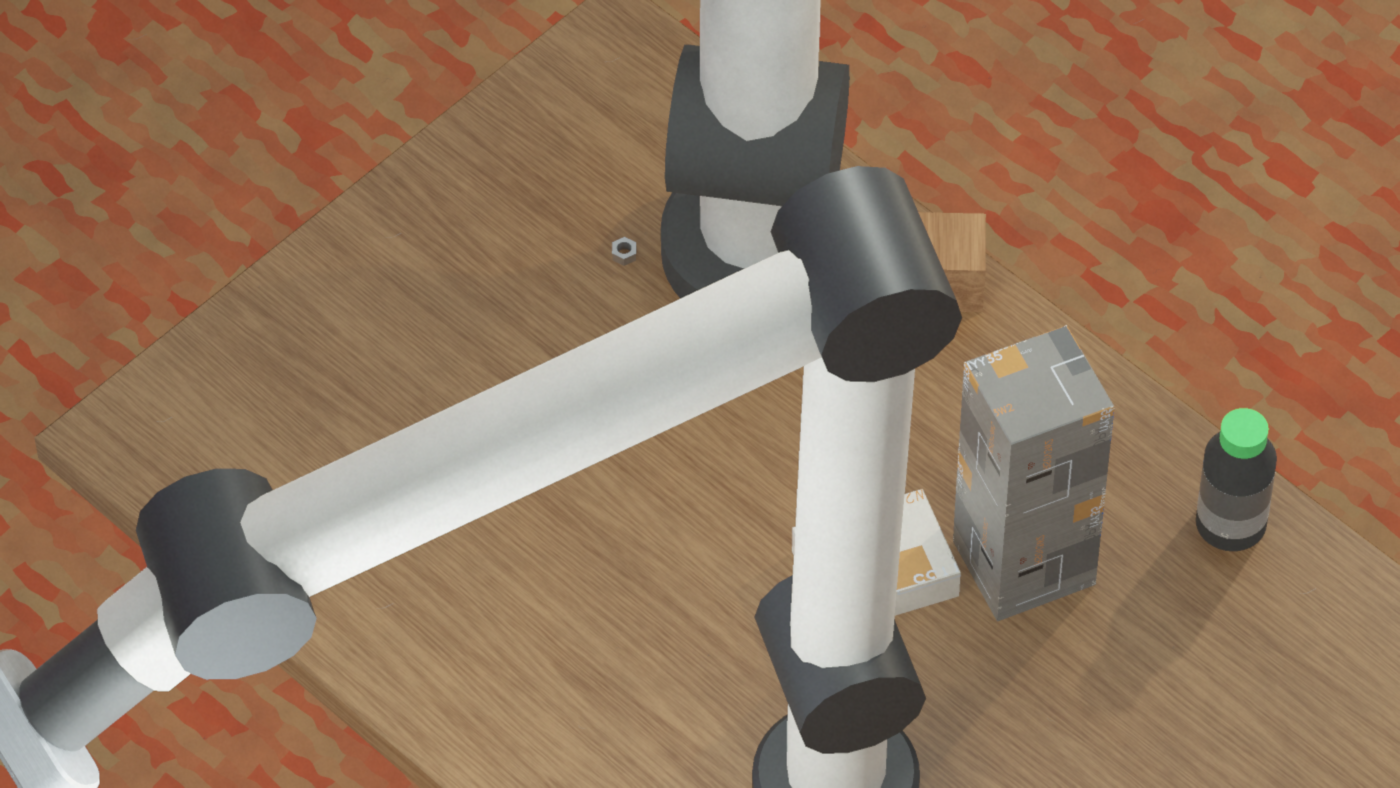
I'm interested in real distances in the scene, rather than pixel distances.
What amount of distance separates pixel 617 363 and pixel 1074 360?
1.611 ft

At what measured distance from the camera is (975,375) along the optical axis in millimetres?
3186

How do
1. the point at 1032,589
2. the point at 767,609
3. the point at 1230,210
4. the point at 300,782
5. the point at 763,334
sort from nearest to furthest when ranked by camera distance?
the point at 763,334 → the point at 767,609 → the point at 1032,589 → the point at 300,782 → the point at 1230,210

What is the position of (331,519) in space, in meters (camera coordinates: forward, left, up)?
(2.810, 0.202, -0.069)

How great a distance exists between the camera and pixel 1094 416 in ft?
10.407

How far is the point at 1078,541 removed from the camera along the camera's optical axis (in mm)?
3286

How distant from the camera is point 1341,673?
10.829 feet

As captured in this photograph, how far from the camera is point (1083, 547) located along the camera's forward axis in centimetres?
329.4

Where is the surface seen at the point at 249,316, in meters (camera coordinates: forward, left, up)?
(3.467, 0.304, 0.052)

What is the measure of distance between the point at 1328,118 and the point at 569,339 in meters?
1.227

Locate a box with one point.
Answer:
(1032, 472)

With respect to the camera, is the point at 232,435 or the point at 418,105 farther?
the point at 418,105

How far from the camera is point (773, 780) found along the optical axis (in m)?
3.217

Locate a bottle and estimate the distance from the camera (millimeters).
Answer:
(1236, 482), 3292 millimeters

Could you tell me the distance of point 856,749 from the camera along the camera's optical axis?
3119 mm

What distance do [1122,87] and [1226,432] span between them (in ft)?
4.146

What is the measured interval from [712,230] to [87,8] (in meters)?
1.279

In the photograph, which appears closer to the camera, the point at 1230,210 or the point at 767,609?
the point at 767,609

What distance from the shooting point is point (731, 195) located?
3366mm
